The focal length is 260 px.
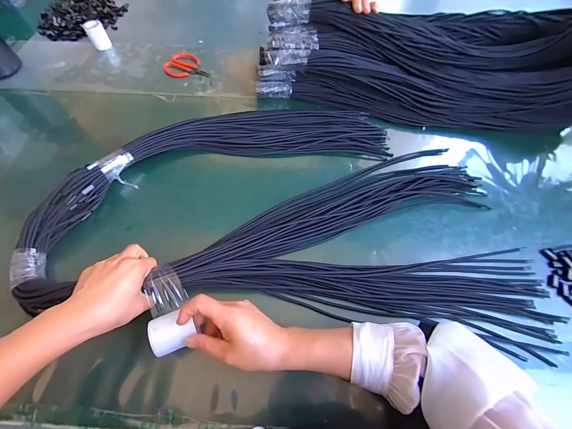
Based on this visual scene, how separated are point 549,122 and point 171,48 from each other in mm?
855

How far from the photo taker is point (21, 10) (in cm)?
75.4

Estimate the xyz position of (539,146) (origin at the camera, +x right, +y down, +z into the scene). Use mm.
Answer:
(481, -130, 516)

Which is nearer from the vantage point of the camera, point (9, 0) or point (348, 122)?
point (348, 122)

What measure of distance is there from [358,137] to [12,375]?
0.553 meters

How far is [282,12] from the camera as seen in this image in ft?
1.714

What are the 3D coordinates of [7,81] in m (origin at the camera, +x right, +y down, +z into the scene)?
(-0.669, -0.318, 0.606)

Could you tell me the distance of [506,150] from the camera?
1.850 ft

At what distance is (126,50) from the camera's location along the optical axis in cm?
65.9

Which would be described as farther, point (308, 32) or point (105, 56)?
point (105, 56)

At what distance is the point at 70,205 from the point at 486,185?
0.698 m

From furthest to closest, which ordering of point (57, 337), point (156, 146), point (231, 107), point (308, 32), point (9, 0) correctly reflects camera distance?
1. point (9, 0)
2. point (231, 107)
3. point (308, 32)
4. point (156, 146)
5. point (57, 337)

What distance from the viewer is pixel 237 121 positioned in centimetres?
52.9

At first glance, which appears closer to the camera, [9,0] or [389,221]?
[389,221]

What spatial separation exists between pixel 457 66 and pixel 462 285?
0.440 m

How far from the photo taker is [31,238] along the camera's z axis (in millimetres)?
381

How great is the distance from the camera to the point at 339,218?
439 millimetres

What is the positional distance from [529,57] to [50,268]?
973 millimetres

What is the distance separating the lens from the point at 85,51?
65.2 centimetres

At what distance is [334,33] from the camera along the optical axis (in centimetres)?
54.1

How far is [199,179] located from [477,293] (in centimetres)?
48.3

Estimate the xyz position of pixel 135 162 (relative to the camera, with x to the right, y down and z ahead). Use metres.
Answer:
(-0.276, -0.094, 0.468)

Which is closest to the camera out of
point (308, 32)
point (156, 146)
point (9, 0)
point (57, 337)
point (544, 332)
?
point (57, 337)
